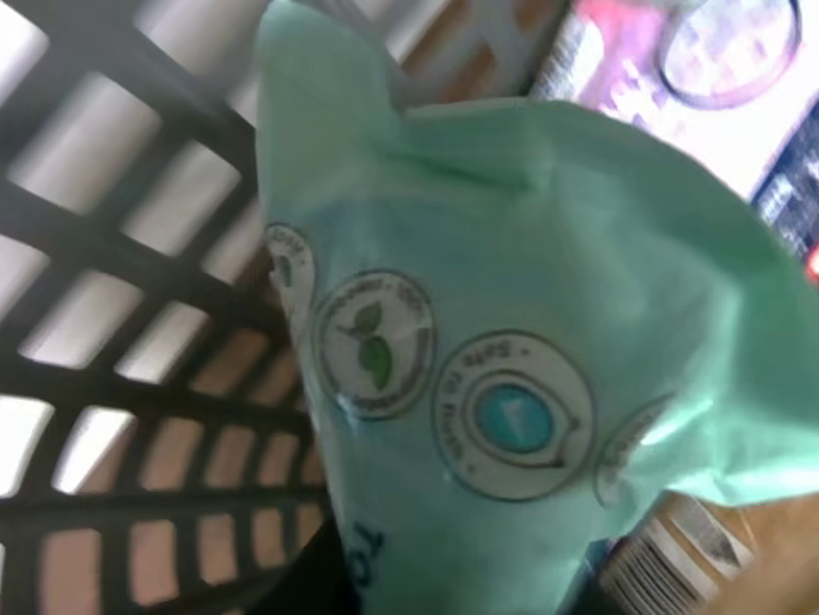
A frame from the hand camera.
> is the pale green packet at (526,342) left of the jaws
no
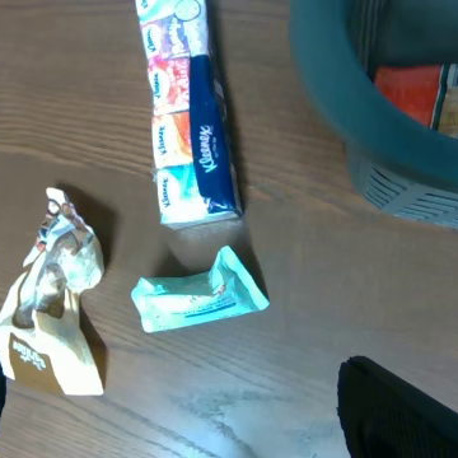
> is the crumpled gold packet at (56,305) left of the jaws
yes
